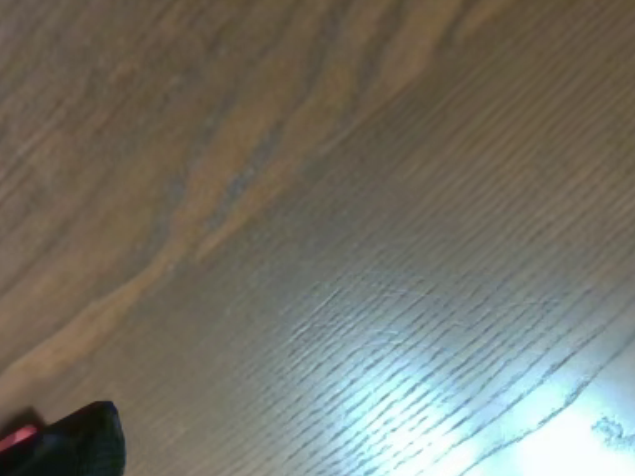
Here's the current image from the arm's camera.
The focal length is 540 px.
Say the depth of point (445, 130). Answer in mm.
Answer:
~231 millimeters
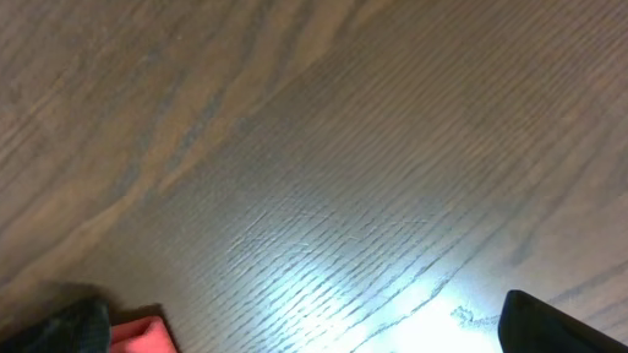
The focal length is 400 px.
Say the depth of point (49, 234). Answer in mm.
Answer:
~255 millimeters
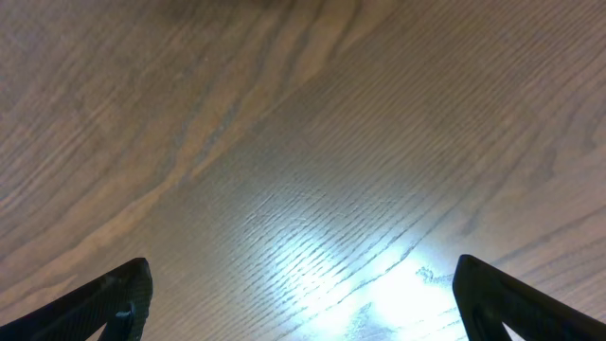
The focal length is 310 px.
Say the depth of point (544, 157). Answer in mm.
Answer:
~240 millimeters
